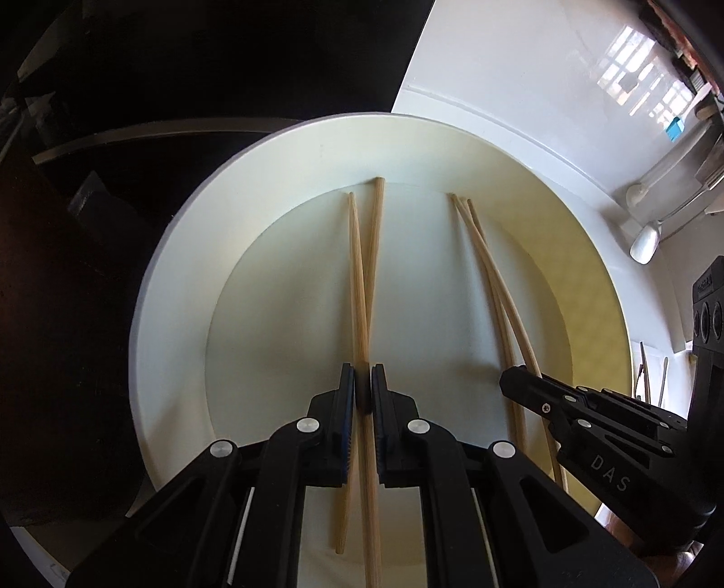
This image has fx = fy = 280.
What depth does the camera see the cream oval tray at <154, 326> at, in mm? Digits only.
80

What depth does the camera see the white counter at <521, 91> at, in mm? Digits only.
219

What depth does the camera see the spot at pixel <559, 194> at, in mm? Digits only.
313

